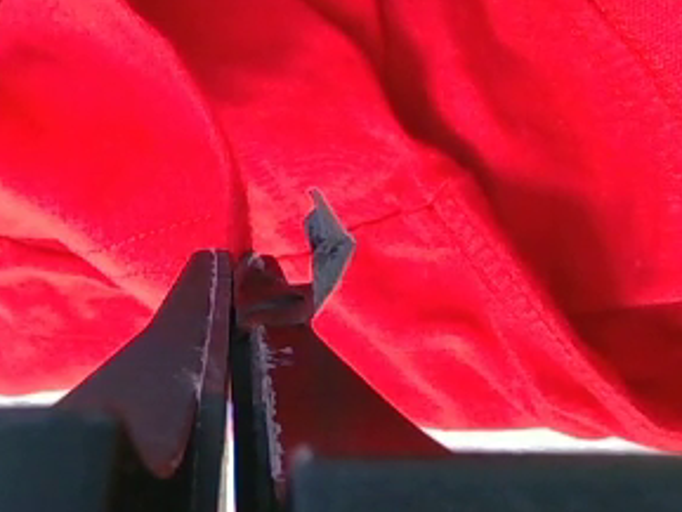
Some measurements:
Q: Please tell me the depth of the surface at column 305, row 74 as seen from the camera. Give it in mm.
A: about 191 millimeters
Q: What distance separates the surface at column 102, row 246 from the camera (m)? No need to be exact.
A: about 0.18 meters
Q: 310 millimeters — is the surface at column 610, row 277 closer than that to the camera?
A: yep
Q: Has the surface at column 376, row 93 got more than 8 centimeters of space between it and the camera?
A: yep
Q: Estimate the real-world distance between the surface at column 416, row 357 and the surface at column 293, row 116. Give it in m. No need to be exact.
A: about 0.07 meters
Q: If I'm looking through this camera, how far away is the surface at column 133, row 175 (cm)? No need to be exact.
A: about 18 centimeters
